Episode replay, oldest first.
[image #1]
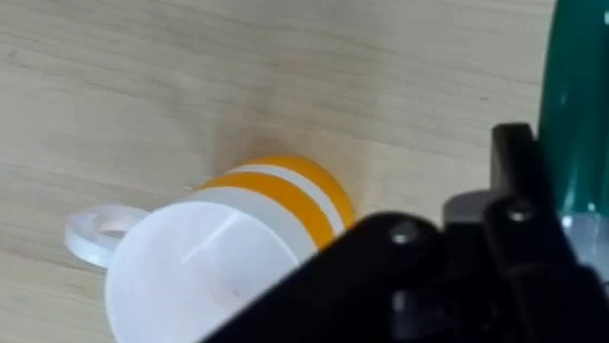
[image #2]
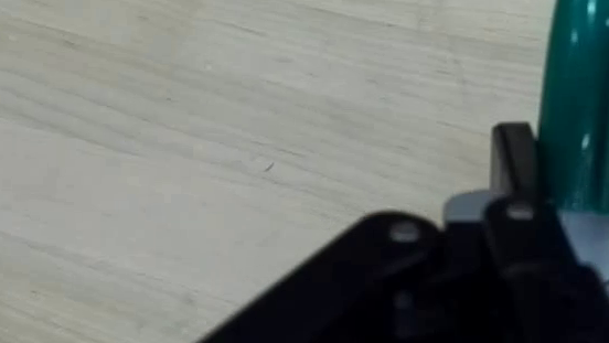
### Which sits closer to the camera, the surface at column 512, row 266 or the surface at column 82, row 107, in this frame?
Depth-wise, of the surface at column 512, row 266 and the surface at column 82, row 107, the nearer is the surface at column 512, row 266.

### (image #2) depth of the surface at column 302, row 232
In camera coordinates, the surface at column 302, row 232 has a depth of 30.4 cm.

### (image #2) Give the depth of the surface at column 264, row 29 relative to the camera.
In camera coordinates, the surface at column 264, row 29 has a depth of 33.3 cm.

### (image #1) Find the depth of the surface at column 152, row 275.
The picture puts the surface at column 152, row 275 at a depth of 29.2 cm.

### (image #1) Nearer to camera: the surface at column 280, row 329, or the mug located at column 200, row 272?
Depth-wise, of the surface at column 280, row 329 and the mug located at column 200, row 272, the nearer is the surface at column 280, row 329.

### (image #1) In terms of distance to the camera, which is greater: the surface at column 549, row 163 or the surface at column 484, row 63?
Depth comparison of the surface at column 549, row 163 and the surface at column 484, row 63: the farther is the surface at column 484, row 63.

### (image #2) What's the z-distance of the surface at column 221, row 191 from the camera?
The distance between the lens and the surface at column 221, row 191 is 31.7 cm.

